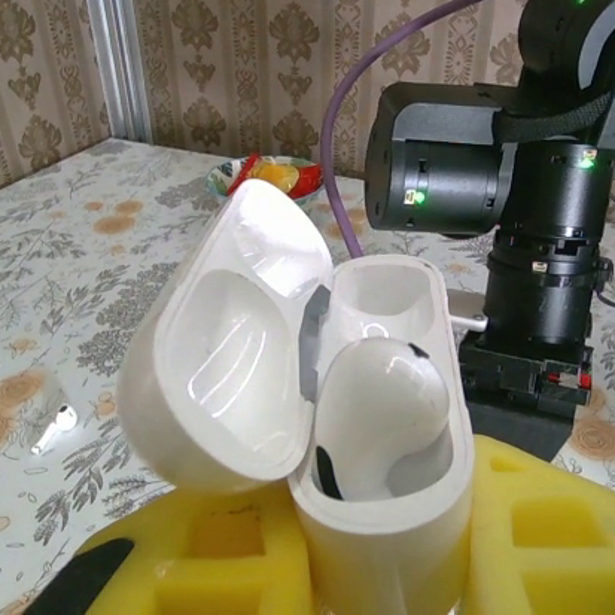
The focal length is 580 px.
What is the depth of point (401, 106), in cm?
25.6
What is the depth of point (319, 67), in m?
0.740
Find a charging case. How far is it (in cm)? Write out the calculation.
Position in the image: (243, 335)
Opposite edges: (174, 274), (469, 506)
Span in the image = √((469 − 174)² + (506 − 274)²) = 375 px
True span ≈ 4.3 cm
Depth = focal length × true span ÷ span in the image = 580 × 4.3 ÷ 375 = 6.7 cm
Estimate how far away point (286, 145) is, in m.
0.808
